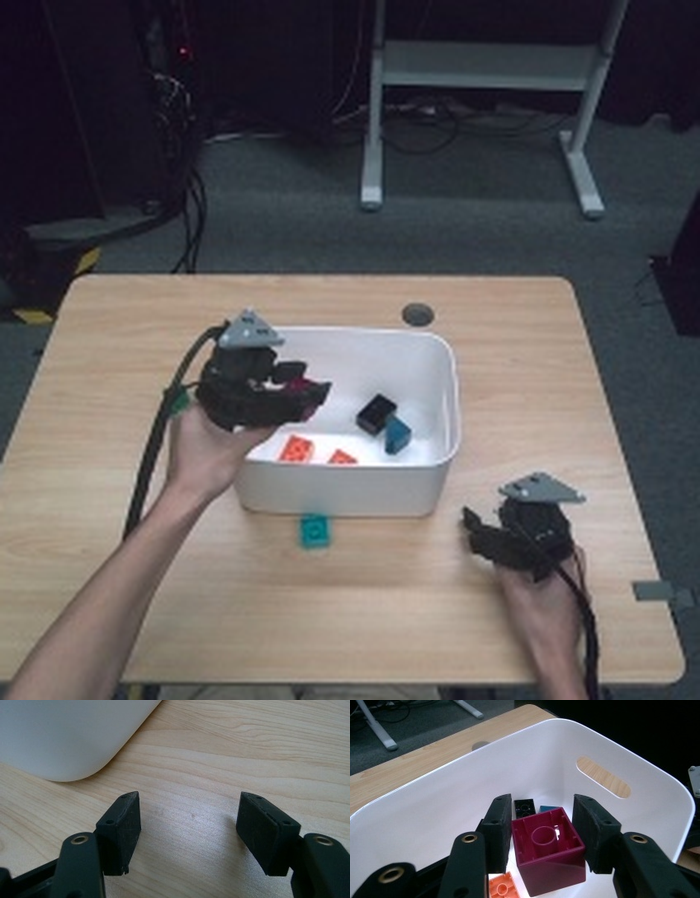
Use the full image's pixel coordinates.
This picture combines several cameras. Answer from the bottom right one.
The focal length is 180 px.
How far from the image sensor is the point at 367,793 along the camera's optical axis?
12.03 inches

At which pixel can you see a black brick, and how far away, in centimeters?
(526,808), 28.4 centimeters

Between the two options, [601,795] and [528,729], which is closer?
[528,729]

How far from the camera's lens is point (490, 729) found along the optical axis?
454mm

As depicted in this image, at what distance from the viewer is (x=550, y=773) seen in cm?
28.7

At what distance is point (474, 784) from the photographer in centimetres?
20.3

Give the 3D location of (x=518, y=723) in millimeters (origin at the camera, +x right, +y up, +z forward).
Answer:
(-17, 205, 484)

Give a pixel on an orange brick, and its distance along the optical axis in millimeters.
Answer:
[504,886], 229 millimeters

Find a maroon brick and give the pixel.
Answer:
[548,854]

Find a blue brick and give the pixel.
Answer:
(544, 809)

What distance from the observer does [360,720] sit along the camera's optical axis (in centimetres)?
142.7

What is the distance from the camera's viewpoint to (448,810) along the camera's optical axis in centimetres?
19.6

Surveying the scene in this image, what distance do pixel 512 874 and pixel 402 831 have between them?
0.473 ft

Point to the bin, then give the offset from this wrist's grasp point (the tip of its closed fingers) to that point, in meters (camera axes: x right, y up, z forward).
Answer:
(452, 794), offset (-0.086, 0.013, 0.074)

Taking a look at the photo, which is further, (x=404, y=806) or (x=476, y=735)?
(x=476, y=735)

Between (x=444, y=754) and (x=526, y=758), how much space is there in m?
0.229

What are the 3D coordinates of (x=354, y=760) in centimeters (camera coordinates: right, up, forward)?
(-113.0, 25.6, 118.0)

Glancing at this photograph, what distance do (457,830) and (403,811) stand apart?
8.5cm

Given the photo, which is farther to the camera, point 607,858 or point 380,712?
point 380,712

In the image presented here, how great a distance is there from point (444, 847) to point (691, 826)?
13.10 inches

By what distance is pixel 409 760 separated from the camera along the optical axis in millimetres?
362

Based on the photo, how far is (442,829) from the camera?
0.676ft
